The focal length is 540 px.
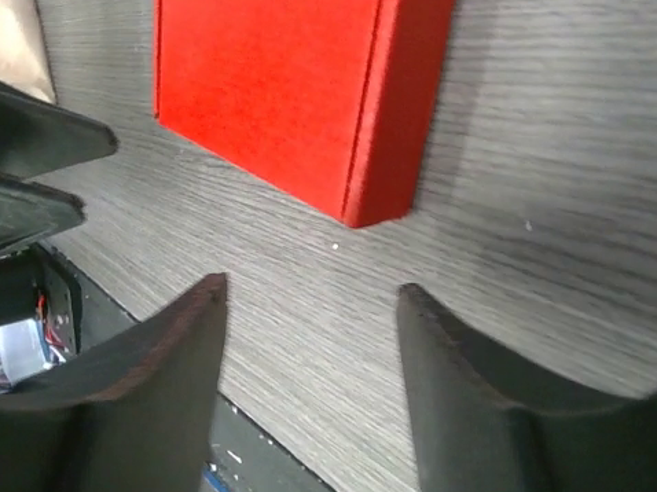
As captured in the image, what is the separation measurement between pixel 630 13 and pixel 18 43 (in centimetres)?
41.2

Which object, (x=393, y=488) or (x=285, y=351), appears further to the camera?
(x=285, y=351)

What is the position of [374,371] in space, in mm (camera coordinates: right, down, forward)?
(16, 45, 196)

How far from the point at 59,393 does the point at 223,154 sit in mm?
135

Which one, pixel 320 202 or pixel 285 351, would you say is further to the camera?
pixel 285 351

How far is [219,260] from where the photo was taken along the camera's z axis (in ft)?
0.865

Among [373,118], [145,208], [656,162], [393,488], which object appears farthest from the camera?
[145,208]

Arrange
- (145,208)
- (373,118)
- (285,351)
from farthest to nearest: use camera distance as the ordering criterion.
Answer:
(145,208), (285,351), (373,118)

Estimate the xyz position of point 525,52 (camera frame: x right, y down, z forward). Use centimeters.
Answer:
(4.9, -4.8, 13.1)

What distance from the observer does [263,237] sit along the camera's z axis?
232mm

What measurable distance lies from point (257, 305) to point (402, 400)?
8.5cm

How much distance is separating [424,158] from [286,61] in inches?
1.98

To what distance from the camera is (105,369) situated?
0.269ft

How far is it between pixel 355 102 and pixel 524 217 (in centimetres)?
5.4

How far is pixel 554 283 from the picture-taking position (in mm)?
138

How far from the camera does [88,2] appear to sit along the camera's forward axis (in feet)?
1.060

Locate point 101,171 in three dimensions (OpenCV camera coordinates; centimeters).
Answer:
(-15.5, -5.1, 36.1)

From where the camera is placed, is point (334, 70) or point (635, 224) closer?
point (635, 224)

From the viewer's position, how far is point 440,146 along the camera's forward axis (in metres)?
0.155

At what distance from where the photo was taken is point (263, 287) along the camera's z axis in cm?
24.0

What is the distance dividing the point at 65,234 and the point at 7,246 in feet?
0.779

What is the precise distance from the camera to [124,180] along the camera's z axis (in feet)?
1.094

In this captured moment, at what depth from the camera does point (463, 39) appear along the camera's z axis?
5.60 inches
